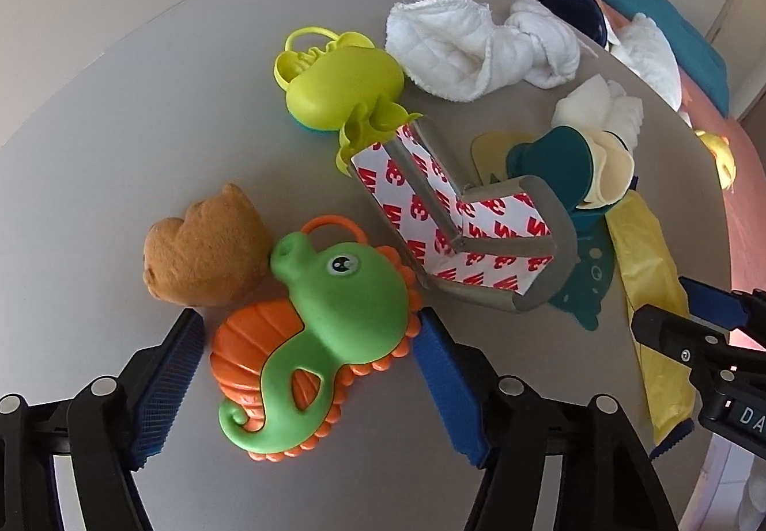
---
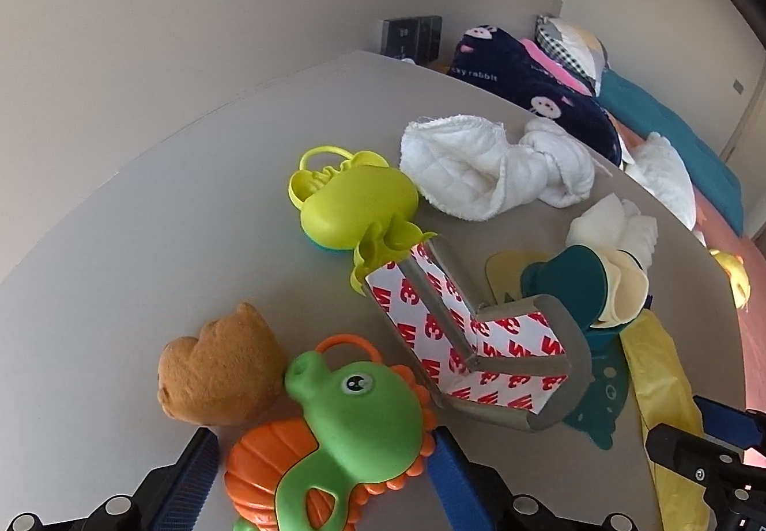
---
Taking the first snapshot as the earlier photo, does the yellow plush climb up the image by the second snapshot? no
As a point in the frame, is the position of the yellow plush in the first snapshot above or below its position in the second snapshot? above
